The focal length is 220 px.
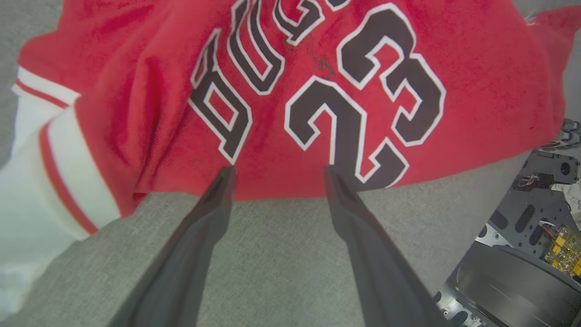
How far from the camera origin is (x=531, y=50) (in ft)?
0.459

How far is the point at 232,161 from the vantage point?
126mm

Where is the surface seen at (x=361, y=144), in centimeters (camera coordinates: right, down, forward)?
(4.4, -0.7, 13.6)

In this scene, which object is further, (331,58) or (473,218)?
(473,218)

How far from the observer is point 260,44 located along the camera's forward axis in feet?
0.414

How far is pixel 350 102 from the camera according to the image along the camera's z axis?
0.134 meters

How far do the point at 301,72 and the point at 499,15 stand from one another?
141mm

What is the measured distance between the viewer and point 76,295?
0.124 metres

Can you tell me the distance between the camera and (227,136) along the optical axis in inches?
4.92

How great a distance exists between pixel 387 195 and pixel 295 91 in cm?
9.4

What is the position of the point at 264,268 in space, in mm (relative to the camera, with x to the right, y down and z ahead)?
(-16, 71, 139)

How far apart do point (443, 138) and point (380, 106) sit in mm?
50

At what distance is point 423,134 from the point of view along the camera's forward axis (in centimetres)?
14.1

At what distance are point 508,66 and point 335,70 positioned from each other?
12.1cm

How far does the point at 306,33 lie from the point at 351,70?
0.113ft

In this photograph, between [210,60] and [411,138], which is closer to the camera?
[210,60]

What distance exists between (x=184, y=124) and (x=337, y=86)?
91mm

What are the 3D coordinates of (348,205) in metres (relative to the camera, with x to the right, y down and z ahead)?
(0.021, 0.017, 0.077)

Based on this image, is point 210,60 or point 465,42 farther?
point 465,42

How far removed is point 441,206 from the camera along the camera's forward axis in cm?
15.9

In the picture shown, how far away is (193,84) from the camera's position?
0.377 ft
